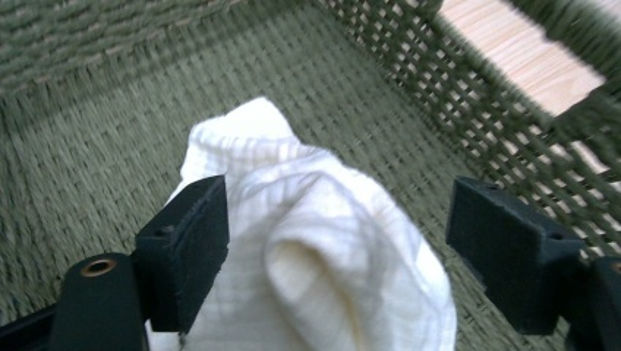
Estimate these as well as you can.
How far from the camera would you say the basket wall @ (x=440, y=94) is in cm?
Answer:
20.2 cm
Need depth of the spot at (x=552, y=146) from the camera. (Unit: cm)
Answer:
15.4 cm
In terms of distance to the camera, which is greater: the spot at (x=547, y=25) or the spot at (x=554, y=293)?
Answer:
the spot at (x=547, y=25)
